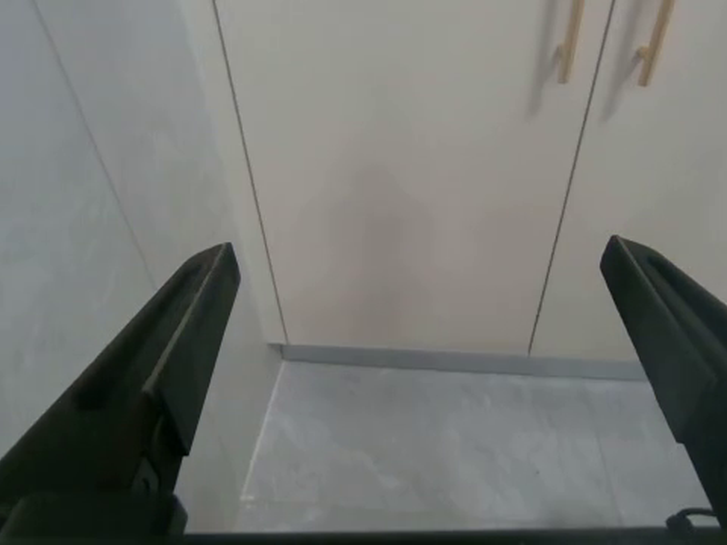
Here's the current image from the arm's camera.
how far between the cupboard doors @ (403, 180) and point (224, 512)
Around 0.507 metres.

Estimate how far from the lens the cupboard doors @ (403, 180) is.
Around 0.611 metres.

How much extra distance from the camera does point (338, 323) have compared with point (599, 196)?
Around 0.182 metres.

What's the range from the camera to point (343, 242)?
Around 0.680 metres.

Looking from the camera, how much further away is point (285, 241) than point (143, 285)?
Around 0.219 metres.

